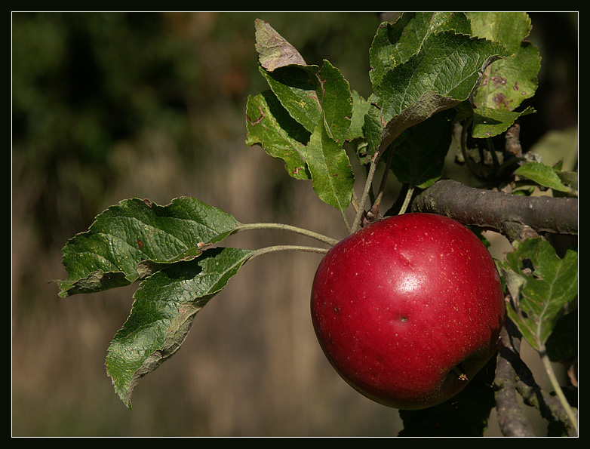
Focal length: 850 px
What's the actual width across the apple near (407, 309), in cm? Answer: roughly 7.0 centimeters
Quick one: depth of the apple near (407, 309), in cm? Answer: Around 29.5 centimeters.
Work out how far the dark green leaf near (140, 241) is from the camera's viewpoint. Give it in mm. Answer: About 327 millimeters from the camera.
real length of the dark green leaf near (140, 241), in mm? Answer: About 70 millimeters.
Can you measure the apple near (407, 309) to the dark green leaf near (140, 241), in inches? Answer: About 4.2 inches, straight-line.
